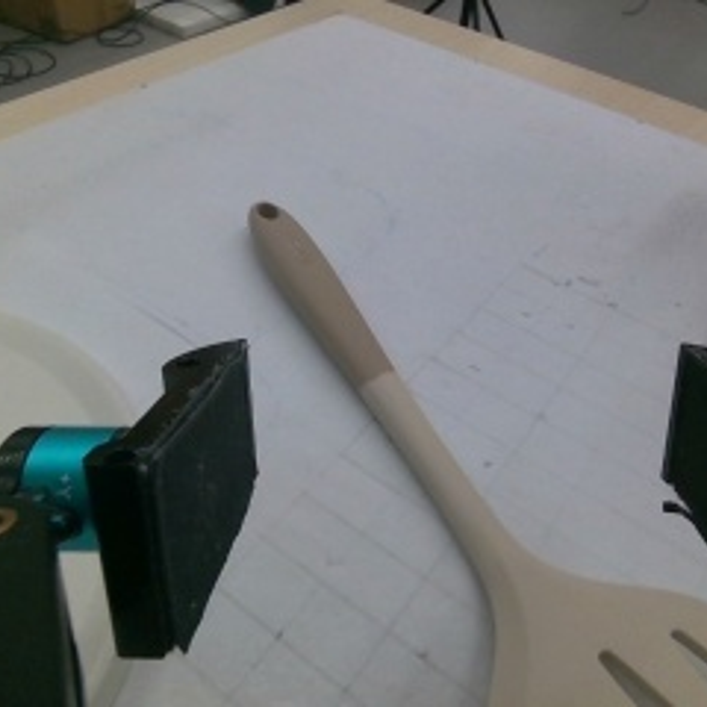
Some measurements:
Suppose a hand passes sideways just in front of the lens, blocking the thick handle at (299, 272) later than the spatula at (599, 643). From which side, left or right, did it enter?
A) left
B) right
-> B
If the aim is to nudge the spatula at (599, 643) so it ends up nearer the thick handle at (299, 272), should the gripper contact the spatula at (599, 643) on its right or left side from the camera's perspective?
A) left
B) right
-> B
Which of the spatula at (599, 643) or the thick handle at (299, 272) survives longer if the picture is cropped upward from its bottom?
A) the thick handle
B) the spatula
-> A
